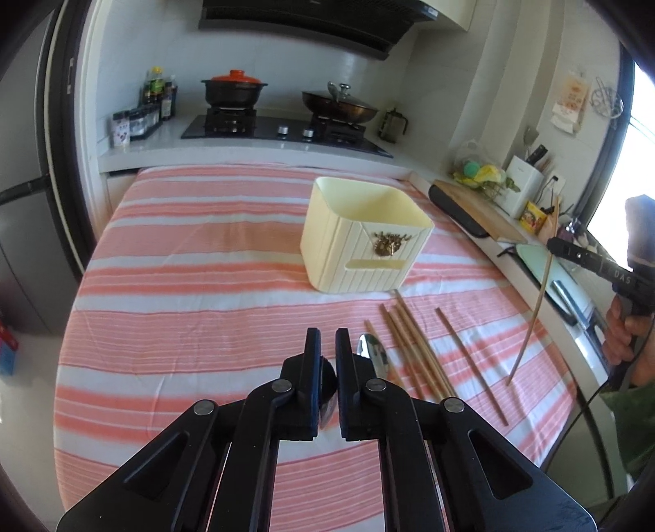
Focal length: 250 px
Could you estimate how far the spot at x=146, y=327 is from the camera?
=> 244 millimetres
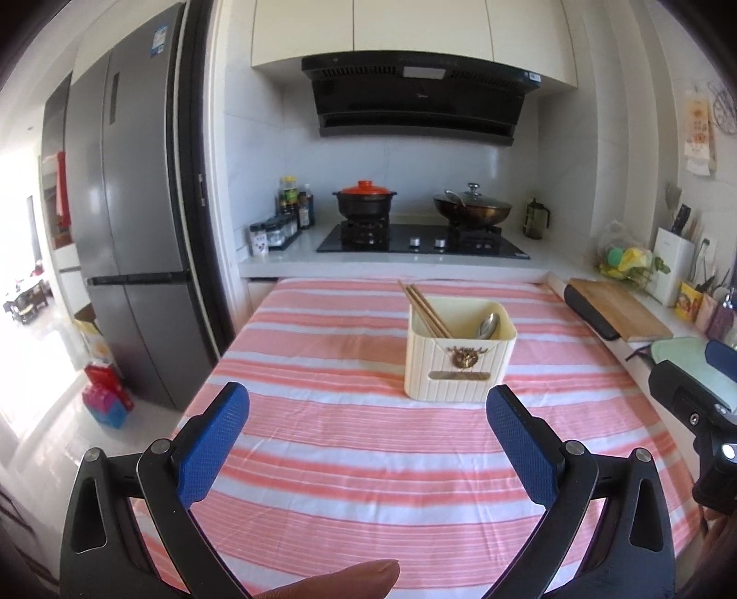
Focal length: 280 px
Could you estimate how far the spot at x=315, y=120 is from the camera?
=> 1128 millimetres
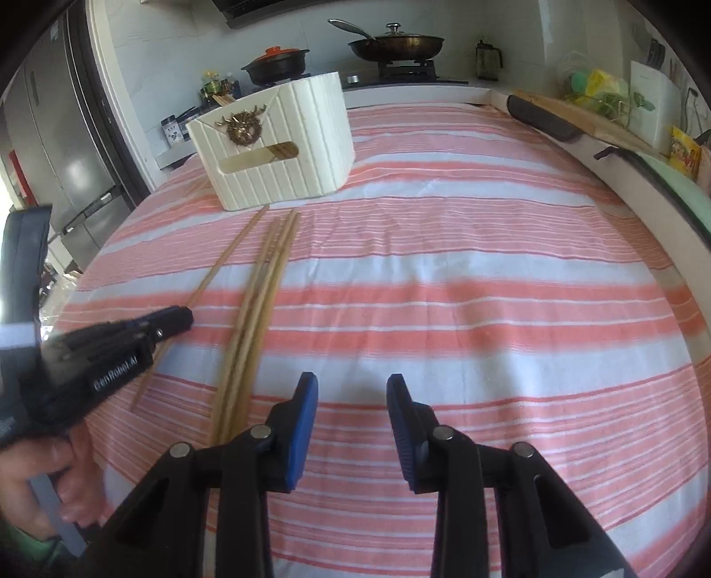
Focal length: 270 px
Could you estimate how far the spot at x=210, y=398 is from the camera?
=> 143 millimetres
